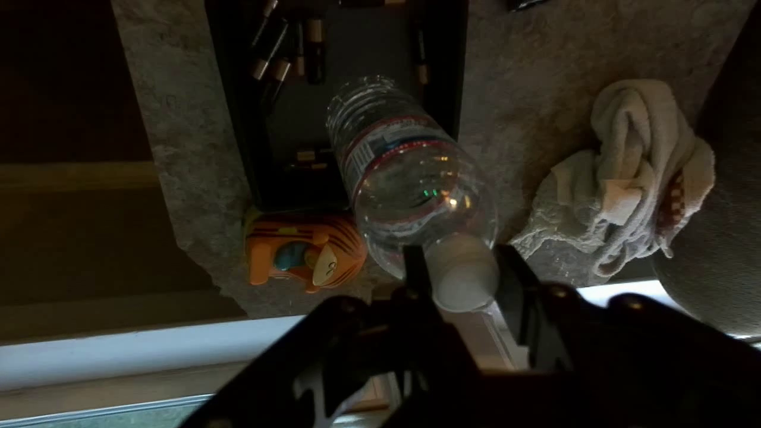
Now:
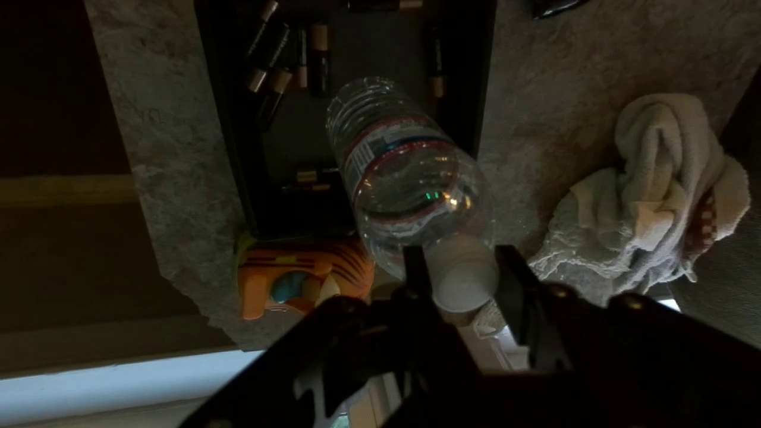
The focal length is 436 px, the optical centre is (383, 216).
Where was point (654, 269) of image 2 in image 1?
[630, 245]
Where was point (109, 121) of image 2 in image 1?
[127, 110]
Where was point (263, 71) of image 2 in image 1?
[265, 61]
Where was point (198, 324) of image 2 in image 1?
[211, 293]
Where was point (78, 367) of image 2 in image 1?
[104, 333]
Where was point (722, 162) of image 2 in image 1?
[692, 144]
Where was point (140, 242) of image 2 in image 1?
[157, 223]
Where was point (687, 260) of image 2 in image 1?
[660, 235]
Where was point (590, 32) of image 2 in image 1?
[564, 24]
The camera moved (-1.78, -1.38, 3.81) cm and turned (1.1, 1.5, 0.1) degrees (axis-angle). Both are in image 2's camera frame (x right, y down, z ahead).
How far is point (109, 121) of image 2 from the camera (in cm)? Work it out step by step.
In image 1: (127, 110)
Lens distortion: small
Corrected for the turn = (127, 110) rotated by (-1.1, -1.5, -0.1) degrees = (112, 118)
Shift in x = 112 - 109 = 3 px, too small to triangulate
Estimated depth ≈ 82.6 cm
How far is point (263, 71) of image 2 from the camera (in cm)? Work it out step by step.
In image 1: (265, 61)
Lens distortion: small
Corrected for the turn = (265, 61) rotated by (-1.1, -1.5, -0.1) degrees = (253, 69)
Shift in x = 253 - 263 = -10 px
Pixels from centre = 253 - 383 = -130 px
Depth = (focal length · move right - pixels from centre · move ahead) / shift = (436 · (-1.78) - (-130) · 3.81) / (-10) = (-776.08 - (-495.3)) / (-10) = -280.78 / (-10) = 28.1 cm
